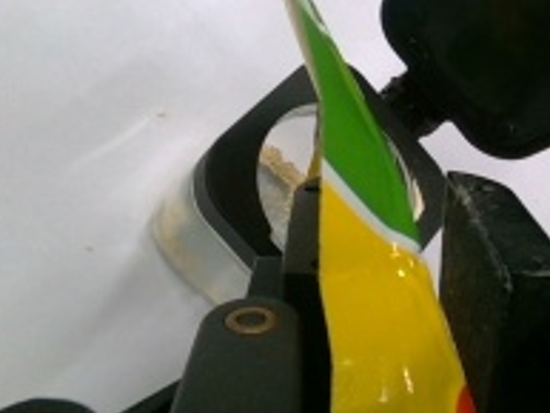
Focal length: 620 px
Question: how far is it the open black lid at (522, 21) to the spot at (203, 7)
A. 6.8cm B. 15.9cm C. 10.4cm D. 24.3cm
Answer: B. 15.9cm

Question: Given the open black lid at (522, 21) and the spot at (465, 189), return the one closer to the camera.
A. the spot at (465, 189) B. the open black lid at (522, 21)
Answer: A. the spot at (465, 189)

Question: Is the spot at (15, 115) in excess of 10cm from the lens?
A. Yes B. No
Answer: A. Yes

